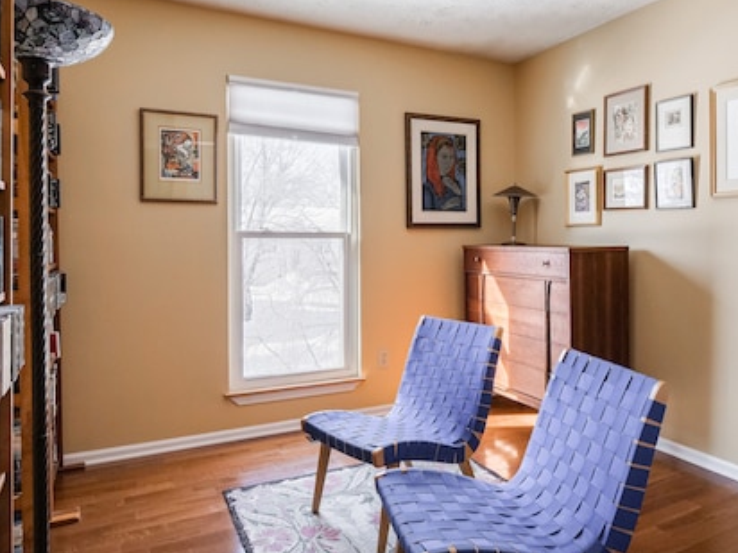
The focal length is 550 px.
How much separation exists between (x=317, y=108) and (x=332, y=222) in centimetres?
74

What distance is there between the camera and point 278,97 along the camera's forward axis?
345 cm

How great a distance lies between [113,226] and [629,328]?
2.98 meters

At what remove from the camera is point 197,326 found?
11.0 feet

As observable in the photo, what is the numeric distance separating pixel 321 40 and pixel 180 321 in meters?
1.94

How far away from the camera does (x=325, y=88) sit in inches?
139

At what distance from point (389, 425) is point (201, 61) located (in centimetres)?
233

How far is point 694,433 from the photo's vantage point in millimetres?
2837

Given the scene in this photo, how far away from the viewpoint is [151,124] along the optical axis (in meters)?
3.20

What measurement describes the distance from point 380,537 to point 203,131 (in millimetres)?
2389

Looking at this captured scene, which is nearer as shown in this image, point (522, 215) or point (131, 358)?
point (131, 358)

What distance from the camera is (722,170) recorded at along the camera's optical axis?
2590mm

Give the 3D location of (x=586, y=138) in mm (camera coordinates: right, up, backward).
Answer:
(1423, 901, -3428)

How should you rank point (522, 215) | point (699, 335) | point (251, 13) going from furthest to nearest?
1. point (522, 215)
2. point (251, 13)
3. point (699, 335)

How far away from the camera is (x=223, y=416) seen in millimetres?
3449

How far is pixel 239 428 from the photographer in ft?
11.4

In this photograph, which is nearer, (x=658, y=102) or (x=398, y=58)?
(x=658, y=102)

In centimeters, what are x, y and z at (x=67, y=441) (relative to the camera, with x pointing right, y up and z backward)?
(-157, -86, -316)

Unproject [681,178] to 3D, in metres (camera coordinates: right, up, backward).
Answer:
(1.69, 0.53, -2.80)

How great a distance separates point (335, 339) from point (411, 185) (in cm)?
117

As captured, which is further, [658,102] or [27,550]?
[658,102]

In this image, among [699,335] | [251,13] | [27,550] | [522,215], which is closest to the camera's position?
[27,550]

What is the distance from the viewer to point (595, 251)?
9.72 feet
